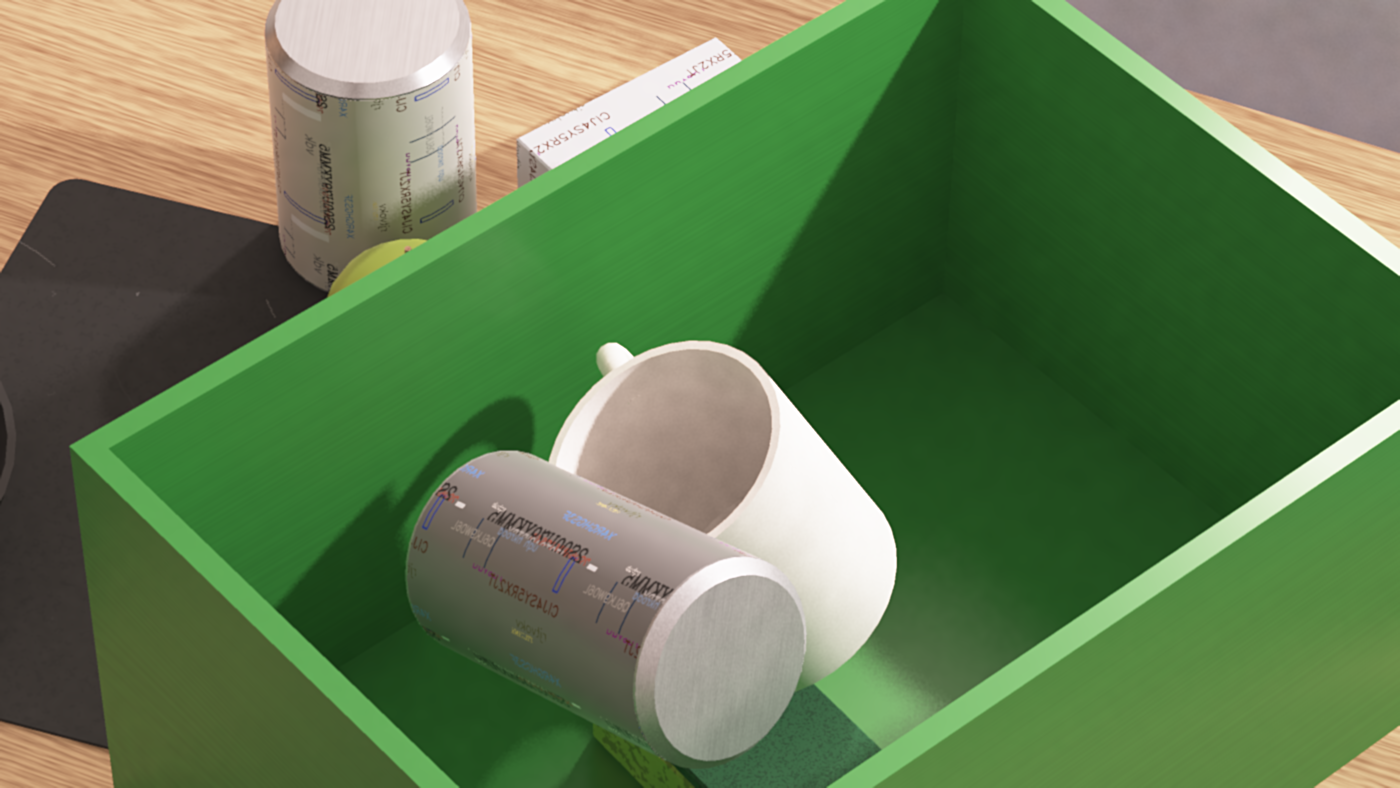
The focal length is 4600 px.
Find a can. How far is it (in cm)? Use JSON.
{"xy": [607, 608], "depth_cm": 135.7}
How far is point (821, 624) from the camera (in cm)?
149.4
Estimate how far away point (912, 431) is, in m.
1.662
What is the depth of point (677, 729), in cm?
135.5
